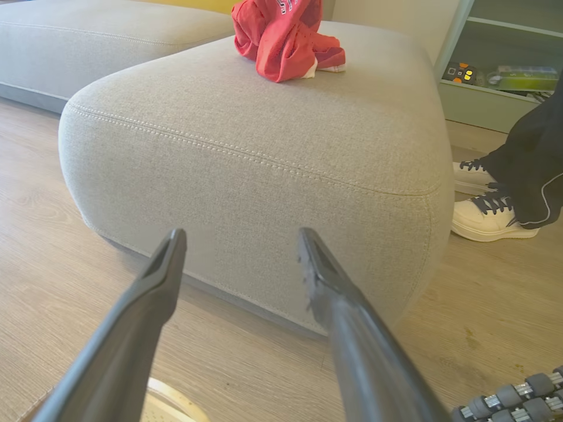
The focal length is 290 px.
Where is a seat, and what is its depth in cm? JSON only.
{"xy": [258, 135], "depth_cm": 31.6}
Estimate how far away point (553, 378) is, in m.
0.273
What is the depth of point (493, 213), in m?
0.682
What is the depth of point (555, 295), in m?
0.585
